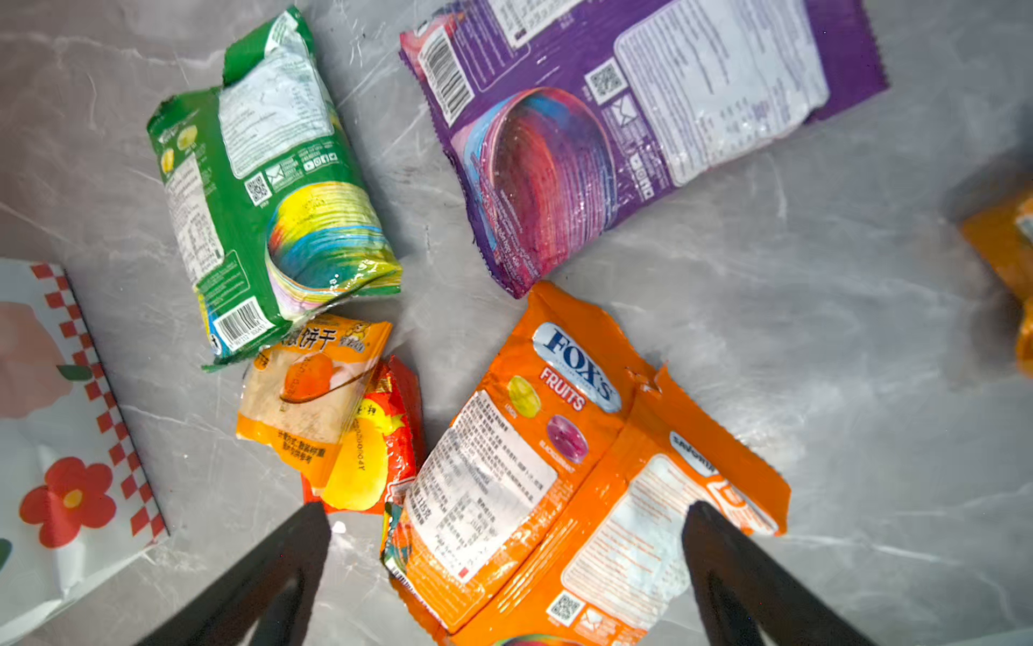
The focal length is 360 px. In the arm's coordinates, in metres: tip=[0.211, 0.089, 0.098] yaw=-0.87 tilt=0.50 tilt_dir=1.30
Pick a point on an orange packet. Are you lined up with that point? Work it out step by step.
Orange packet: at (539, 422)
Where the gripper would land: (539, 439)
Offset right in the image: about 0.001 m
Offset up in the image: about 0.006 m
Image right, in the arm's axes = (cos(yaw), sin(yaw)) = (cos(-0.87), sin(-0.87)) = (0.645, -0.764)
Image up, in the arm's axes = (-sin(yaw), cos(yaw)) = (0.764, 0.645)
Move = offset right * image right + offset up * image up = 0.001 * (0.645, -0.764) + 0.006 * (0.764, 0.645) = (0.005, 0.003) m
Target = tip + move = (0.211, 0.089) + (0.005, 0.003) = (0.216, 0.092) m
Length of the move = sqrt(0.005^2 + 0.003^2) = 0.006 m
Lined up (within 0.02 m)? 0.006 < 0.02, so yes
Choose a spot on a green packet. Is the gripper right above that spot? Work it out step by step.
Green packet: at (281, 240)
Where the gripper would land: (539, 439)
Offset right in the image: about -0.131 m
Offset up in the image: about 0.079 m
Image right, in the arm's axes = (cos(yaw), sin(yaw)) = (cos(-0.87), sin(-0.87)) = (0.645, -0.764)
Image up, in the arm's axes = (-sin(yaw), cos(yaw)) = (0.764, 0.645)
Move = offset right * image right + offset up * image up = -0.131 * (0.645, -0.764) + 0.079 * (0.764, 0.645) = (-0.024, 0.151) m
Target = tip + move = (0.211, 0.089) + (-0.024, 0.151) = (0.187, 0.240) m
Length of the move = sqrt((-0.024)^2 + 0.151^2) = 0.153 m
Lined up (within 0.02 m)? 0.153 >= 0.02, so no
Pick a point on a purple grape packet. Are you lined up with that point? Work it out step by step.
Purple grape packet: at (589, 102)
Where the gripper would land: (539, 439)
Offset right in the image: about 0.019 m
Offset up in the image: about 0.122 m
Image right, in the arm's axes = (cos(yaw), sin(yaw)) = (cos(-0.87), sin(-0.87)) = (0.645, -0.764)
Image up, in the arm's axes = (-sin(yaw), cos(yaw)) = (0.764, 0.645)
Move = offset right * image right + offset up * image up = 0.019 * (0.645, -0.764) + 0.122 * (0.764, 0.645) = (0.105, 0.064) m
Target = tip + move = (0.211, 0.089) + (0.105, 0.064) = (0.316, 0.153) m
Length of the move = sqrt(0.105^2 + 0.064^2) = 0.123 m
Lined up (within 0.02 m)? 0.123 >= 0.02, so no
